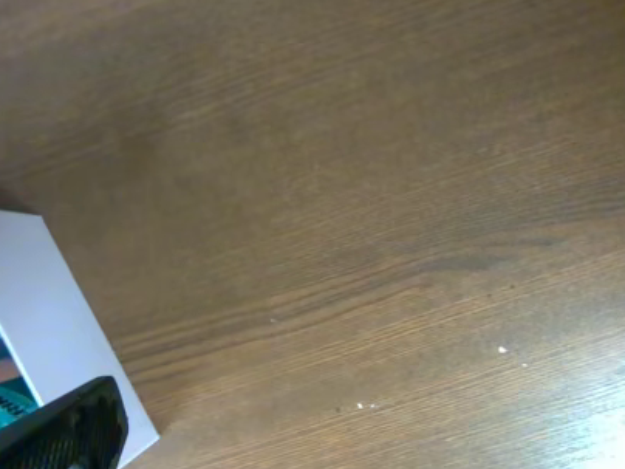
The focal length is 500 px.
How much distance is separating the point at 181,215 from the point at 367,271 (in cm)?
14.4

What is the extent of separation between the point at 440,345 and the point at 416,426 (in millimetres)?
59

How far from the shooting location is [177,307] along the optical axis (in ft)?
1.254

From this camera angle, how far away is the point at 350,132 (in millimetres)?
370

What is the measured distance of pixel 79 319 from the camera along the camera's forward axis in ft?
1.228

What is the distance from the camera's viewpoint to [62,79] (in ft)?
1.332

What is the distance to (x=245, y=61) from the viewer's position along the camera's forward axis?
1.263 ft

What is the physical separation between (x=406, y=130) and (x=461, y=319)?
14.3 cm

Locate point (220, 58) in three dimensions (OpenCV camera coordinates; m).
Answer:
(-0.069, -0.135, 0.388)

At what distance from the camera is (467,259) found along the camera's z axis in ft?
1.156

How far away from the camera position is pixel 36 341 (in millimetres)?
320

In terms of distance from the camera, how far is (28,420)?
7.8cm

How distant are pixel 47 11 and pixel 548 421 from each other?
48.8 cm

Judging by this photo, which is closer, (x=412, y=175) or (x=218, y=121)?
(x=412, y=175)

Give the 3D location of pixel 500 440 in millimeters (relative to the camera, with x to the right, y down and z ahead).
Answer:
(132, 144, 343)

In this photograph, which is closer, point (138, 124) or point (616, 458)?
point (616, 458)

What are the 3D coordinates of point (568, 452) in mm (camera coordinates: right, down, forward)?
(179, 152, 335)

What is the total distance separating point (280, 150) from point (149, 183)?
10.2 centimetres

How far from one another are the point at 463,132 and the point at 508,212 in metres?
0.067

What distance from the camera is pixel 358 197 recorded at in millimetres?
367
